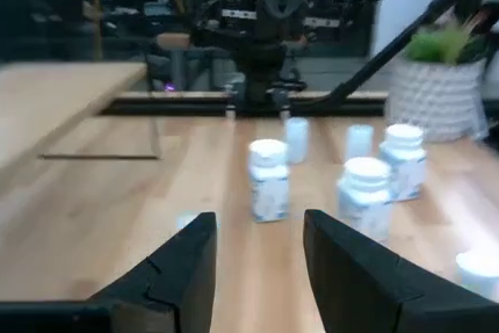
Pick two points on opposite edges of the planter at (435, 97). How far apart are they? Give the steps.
Physical span ≈ 12.5 cm
Edges: (435, 64), (435, 140)
Apparent span = 140 - 64 = 76 px
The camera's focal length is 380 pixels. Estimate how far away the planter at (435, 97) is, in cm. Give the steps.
Depth = focal length × physical span / apparent span = 380 × 12.5 / 76 = 62.5 cm
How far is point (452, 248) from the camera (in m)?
0.375
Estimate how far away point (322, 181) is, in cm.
51.0
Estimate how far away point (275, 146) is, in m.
0.410
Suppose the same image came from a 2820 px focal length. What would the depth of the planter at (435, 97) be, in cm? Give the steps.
Depth = focal length × physical span / apparent span = 2820 × 12.5 / 76 = 463.8 cm
